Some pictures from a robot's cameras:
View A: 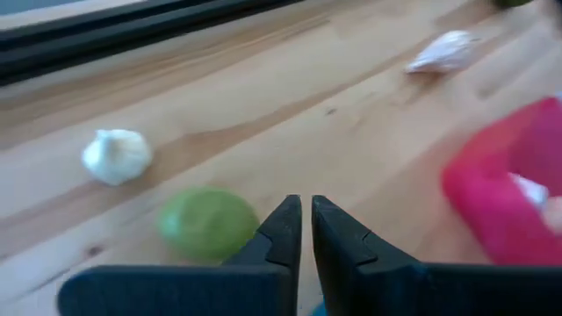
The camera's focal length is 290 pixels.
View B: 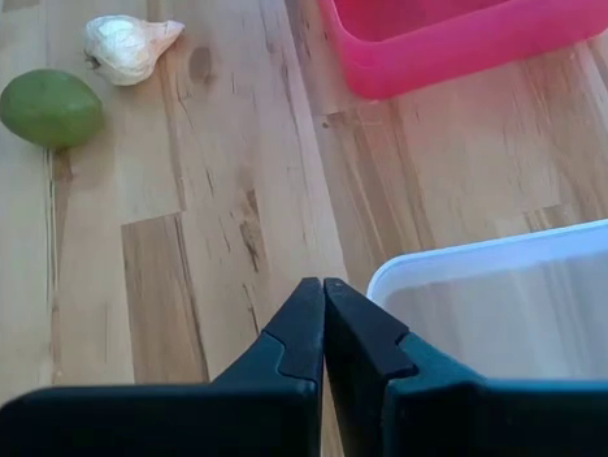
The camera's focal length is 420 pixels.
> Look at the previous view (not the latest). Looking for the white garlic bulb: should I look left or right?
left
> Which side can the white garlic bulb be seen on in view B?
left
